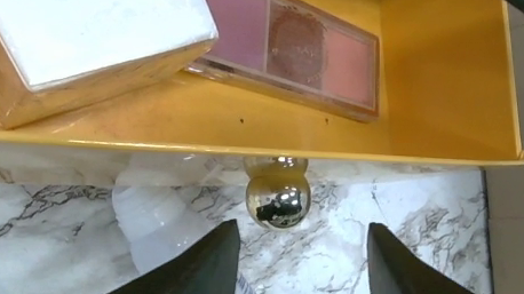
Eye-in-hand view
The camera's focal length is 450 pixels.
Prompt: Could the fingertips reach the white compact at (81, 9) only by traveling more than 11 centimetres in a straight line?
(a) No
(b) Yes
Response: (a)

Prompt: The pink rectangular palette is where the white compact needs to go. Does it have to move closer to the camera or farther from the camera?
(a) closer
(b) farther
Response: (b)

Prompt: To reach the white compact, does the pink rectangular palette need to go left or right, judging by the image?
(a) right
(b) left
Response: (b)

